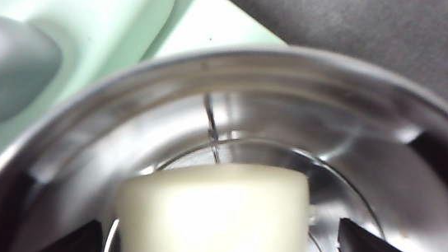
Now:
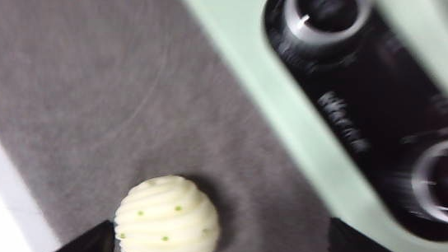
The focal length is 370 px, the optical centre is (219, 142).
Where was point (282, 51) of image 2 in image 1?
out of view
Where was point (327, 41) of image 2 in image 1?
out of view
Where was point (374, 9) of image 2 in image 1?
out of view
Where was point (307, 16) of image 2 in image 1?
out of view
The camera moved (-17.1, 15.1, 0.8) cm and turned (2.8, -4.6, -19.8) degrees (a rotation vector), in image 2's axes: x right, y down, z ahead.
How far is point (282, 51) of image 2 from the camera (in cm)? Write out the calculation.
Match in image 1: out of view, so can't triangulate
Depth by eye ≈ 16.7 cm
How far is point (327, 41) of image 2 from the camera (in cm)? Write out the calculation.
Match in image 1: out of view, so can't triangulate
Depth by eye ≈ 14.9 cm
